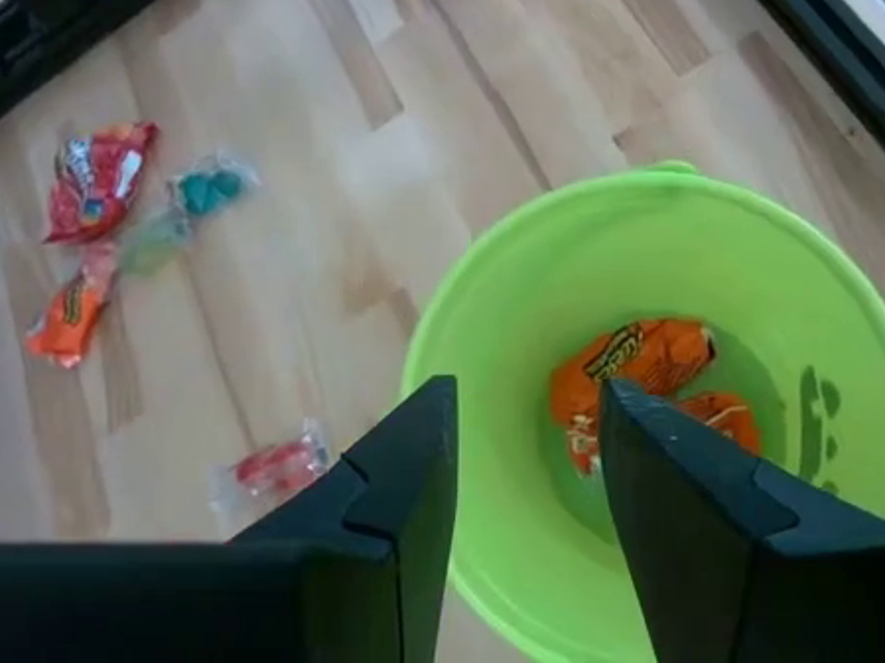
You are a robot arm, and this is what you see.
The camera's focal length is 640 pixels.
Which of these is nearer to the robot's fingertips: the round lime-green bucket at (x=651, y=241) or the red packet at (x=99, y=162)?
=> The round lime-green bucket.
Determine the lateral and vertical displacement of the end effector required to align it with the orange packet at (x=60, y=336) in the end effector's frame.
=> Left 277 mm and down 103 mm.
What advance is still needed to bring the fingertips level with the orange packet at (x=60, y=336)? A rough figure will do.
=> ~269 mm.
